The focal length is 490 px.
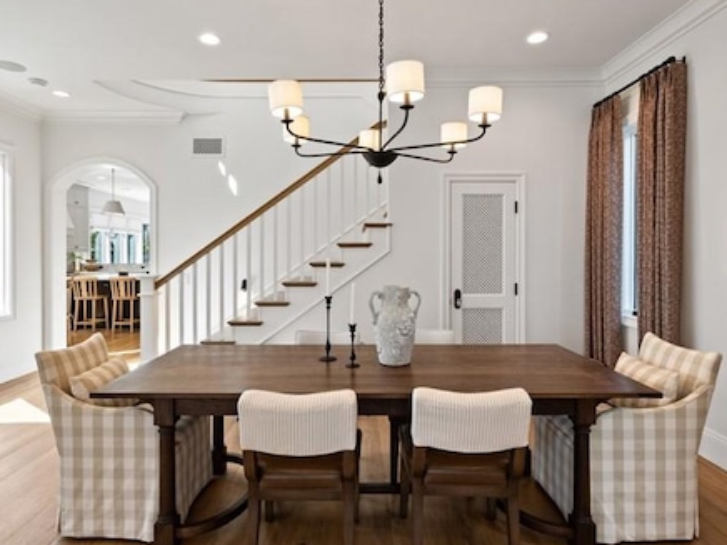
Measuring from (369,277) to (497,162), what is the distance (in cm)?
156

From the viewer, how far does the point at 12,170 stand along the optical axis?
197 inches

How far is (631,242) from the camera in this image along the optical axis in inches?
160

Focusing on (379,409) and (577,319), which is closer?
(379,409)

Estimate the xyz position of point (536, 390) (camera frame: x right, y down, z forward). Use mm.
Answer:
(744, 509, 2145)

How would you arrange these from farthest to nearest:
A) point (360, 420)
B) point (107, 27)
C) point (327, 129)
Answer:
1. point (327, 129)
2. point (360, 420)
3. point (107, 27)

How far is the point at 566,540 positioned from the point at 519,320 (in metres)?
2.35

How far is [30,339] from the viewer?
211 inches

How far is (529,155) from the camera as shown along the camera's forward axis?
4431mm

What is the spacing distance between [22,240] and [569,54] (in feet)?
18.5

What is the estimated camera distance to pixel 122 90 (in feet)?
16.5

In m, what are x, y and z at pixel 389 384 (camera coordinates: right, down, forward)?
(0.12, 0.50, 2.23)

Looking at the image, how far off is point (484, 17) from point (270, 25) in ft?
4.85

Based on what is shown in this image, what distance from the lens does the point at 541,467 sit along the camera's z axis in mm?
2812

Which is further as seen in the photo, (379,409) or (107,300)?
(107,300)

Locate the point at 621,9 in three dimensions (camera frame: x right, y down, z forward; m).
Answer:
(1.71, -1.75, 3.23)

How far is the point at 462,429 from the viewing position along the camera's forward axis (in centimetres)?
192

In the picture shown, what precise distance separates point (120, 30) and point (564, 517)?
163 inches

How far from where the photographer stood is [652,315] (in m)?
3.52

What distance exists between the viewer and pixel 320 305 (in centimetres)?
449

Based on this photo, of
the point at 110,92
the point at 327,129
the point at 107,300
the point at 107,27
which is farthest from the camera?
the point at 107,300

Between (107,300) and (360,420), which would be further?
(107,300)

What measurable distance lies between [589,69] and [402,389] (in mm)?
3631
